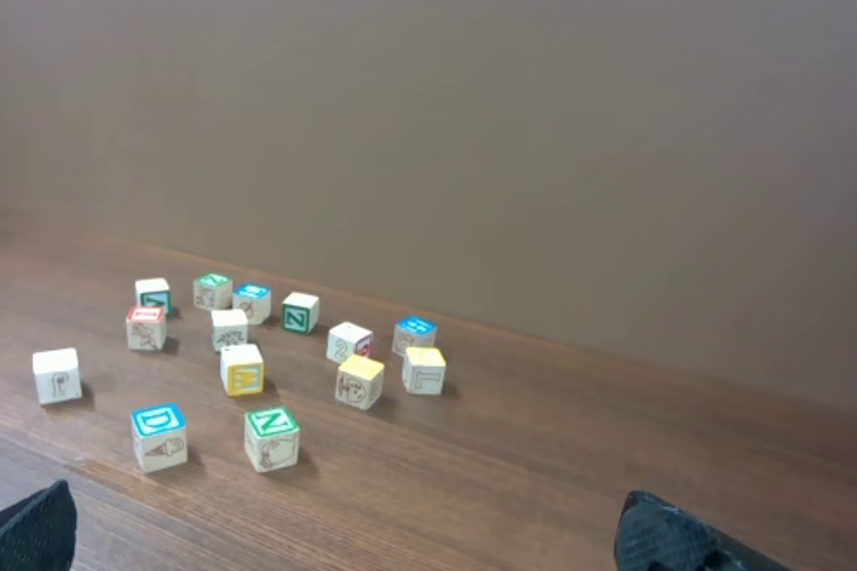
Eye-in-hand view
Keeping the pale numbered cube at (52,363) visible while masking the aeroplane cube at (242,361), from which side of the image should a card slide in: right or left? right
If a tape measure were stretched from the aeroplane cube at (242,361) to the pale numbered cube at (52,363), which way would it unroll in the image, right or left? left
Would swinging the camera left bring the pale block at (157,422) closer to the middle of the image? yes
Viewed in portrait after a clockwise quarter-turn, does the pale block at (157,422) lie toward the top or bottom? top
